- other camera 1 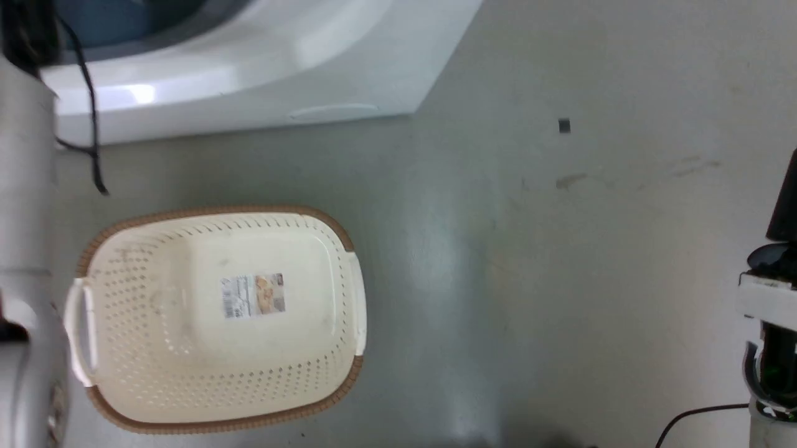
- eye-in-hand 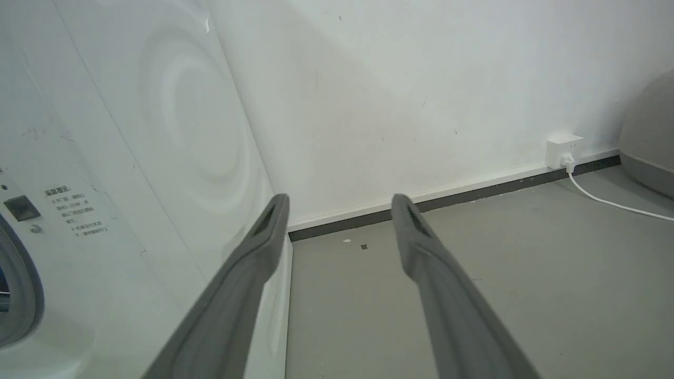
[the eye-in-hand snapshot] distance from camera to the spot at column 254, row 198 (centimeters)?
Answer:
57.5
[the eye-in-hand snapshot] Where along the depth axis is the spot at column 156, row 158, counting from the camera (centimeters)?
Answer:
27.4
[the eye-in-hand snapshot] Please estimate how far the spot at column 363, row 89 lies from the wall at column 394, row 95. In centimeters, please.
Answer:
8.7
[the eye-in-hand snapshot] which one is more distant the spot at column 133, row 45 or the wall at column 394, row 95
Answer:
wall at column 394, row 95
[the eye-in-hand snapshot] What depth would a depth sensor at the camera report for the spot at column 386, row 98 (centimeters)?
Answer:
69.9
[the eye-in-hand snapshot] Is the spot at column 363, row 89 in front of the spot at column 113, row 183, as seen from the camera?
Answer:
No.
